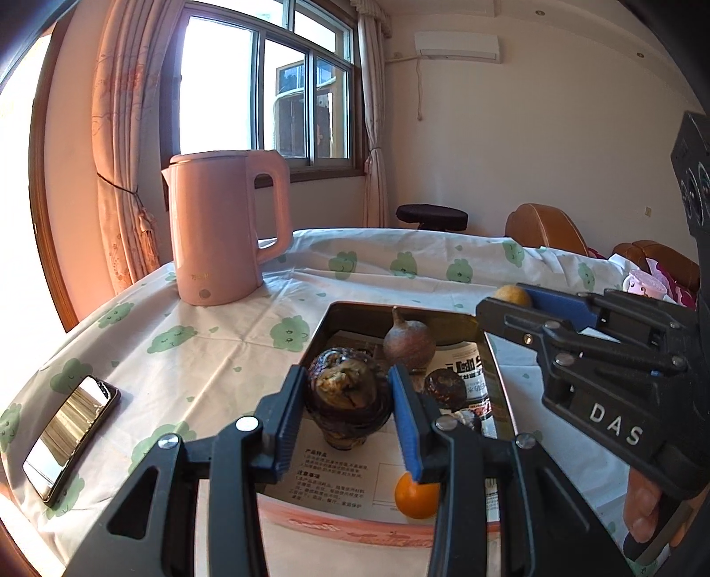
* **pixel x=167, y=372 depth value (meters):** 0.229
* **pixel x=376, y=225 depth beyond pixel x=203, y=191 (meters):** 2.058
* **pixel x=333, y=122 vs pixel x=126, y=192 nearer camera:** pixel x=126, y=192
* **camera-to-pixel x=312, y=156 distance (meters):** 1.677
